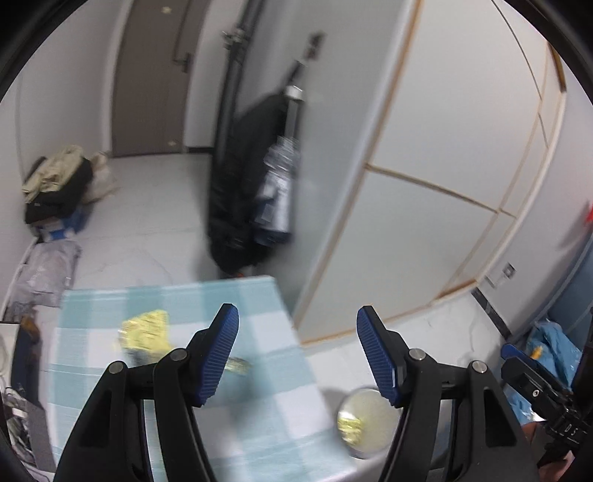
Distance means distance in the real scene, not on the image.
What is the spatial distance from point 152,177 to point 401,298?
1.890m

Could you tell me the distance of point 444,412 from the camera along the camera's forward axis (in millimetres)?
609

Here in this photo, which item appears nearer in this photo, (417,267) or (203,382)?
(203,382)

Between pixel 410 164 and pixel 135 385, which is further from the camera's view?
pixel 410 164

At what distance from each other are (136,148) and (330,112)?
2.414 metres

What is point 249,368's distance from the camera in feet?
0.967

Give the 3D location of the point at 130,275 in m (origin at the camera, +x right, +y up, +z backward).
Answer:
(-0.739, -0.141, -0.815)

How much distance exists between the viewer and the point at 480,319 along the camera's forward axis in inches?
44.70

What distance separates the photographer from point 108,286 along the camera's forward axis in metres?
0.726

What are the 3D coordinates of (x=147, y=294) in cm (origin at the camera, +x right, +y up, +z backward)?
(-26.4, -9.2, -33.4)

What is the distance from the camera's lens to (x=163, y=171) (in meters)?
1.659

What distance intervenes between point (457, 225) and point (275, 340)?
1.965 feet

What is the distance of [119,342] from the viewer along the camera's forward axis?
0.251m

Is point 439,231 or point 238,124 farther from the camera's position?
point 439,231

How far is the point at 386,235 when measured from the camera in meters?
0.449

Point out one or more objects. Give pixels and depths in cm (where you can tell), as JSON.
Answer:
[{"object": "blue-and-white checked tablecloth", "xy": [267, 371], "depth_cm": 29.6}, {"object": "round trash bin", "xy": [367, 421], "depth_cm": 52.0}, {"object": "blue bag", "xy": [553, 353]}, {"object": "white sliding door", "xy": [426, 185], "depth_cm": 39.7}, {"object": "crumpled yellow wrapper", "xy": [146, 330], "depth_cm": 25.4}, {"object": "smaller clear-and-yellow scrap", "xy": [237, 366]}]

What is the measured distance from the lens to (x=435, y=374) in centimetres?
5.7

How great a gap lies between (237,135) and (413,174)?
345 mm
